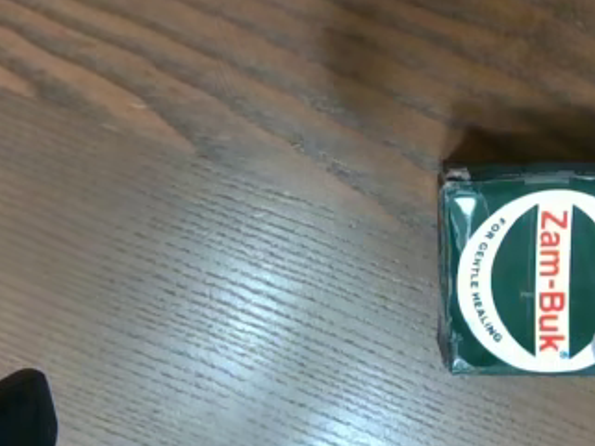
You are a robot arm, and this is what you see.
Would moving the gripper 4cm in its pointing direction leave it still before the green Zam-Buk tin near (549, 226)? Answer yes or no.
yes
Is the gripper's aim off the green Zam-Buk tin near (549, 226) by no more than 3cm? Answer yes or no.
no
